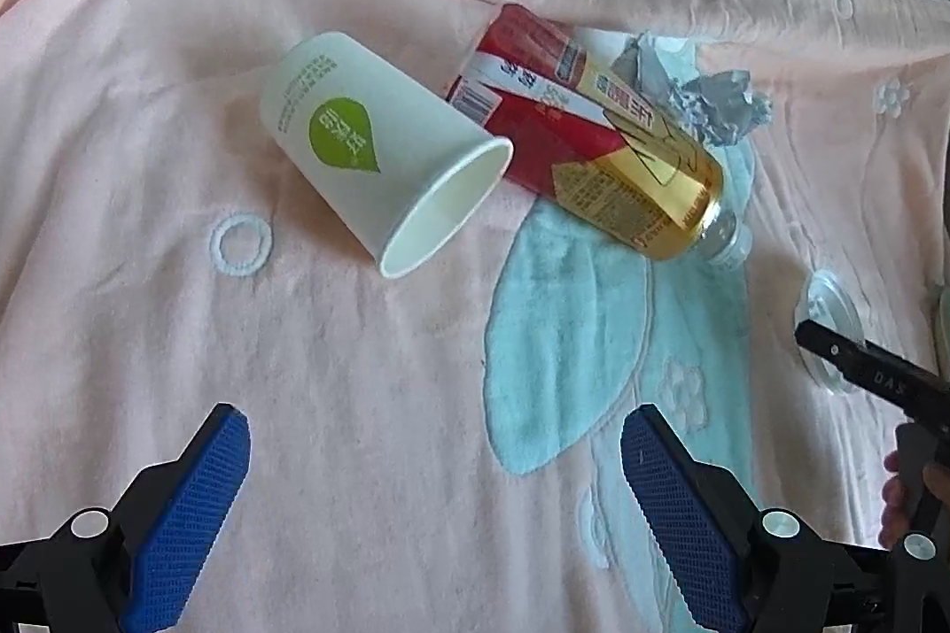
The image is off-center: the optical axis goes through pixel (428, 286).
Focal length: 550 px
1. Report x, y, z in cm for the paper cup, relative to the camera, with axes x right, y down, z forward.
(-1.5, -3.6, 17.5)
